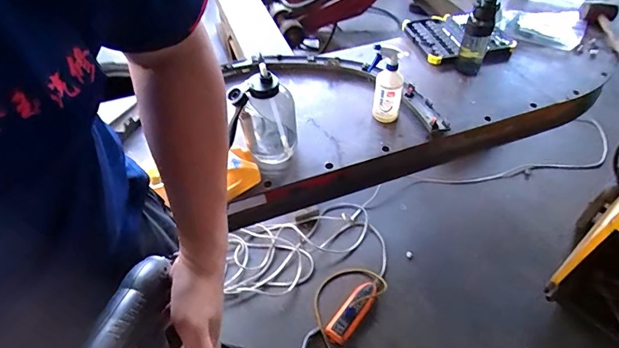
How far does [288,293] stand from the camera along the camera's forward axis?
4.292ft

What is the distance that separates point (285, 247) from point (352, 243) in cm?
24.9

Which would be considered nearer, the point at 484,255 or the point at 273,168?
the point at 273,168

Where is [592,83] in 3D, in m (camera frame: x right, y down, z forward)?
(0.903, -0.290, 1.204)

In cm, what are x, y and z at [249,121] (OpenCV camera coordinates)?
(-13.8, -12.0, 90.5)

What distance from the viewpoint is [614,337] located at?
1076mm

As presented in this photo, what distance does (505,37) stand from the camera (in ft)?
4.348

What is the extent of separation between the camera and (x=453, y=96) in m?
1.117

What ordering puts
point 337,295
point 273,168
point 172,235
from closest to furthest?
1. point 172,235
2. point 273,168
3. point 337,295

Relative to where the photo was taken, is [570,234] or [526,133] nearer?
[526,133]

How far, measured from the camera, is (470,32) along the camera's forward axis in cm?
118.7

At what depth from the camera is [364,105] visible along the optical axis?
1100 millimetres

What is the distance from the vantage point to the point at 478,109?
3.609 ft

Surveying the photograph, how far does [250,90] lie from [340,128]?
29.5 cm

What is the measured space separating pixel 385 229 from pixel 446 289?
0.976 feet

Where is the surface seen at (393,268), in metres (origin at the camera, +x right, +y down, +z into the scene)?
(0.300, 0.338, 1.377)

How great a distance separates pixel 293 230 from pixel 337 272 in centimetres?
21.5

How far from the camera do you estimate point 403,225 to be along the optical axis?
4.896 ft

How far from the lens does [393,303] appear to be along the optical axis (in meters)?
1.284

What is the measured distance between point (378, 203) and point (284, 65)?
64.5 centimetres

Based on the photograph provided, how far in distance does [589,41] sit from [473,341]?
1.086 m

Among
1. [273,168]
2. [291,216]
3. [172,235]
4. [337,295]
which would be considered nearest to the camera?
[172,235]
